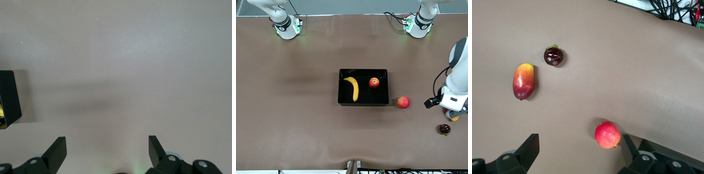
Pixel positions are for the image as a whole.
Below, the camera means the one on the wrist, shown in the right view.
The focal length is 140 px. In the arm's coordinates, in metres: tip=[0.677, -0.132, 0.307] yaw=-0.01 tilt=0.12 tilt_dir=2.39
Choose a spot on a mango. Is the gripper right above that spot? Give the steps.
Mango: pixel (523, 81)
Going straight down, the gripper lands at: (594, 106)
Error right in the image: about -0.219 m
Error up in the image: about 0.087 m
Image right, in the arm's axes = (cos(yaw), sin(yaw)) = (cos(-0.01), sin(-0.01)) = (1.000, -0.010)
Image up, in the arm's axes = (-sin(yaw), cos(yaw)) = (0.010, 1.000)
Move = error right * image right + error up * image up = -0.219 * (1.000, -0.010) + 0.087 * (0.010, 1.000) = (-0.218, 0.089) m
New position = tip + move = (0.677, -0.132) + (-0.218, 0.089) = (0.459, -0.043) m
Distance to move = sqrt((-0.218)^2 + 0.089^2) = 0.235 m
Lined up (within 0.02 m)? 0.235 >= 0.02, so no
